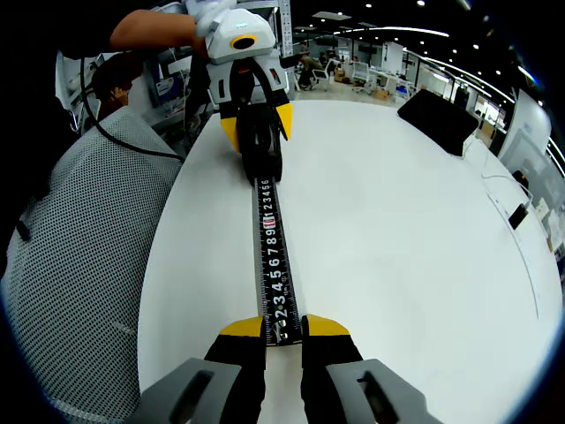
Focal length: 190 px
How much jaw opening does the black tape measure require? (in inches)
0.9 in
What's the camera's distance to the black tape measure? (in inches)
4.7 in
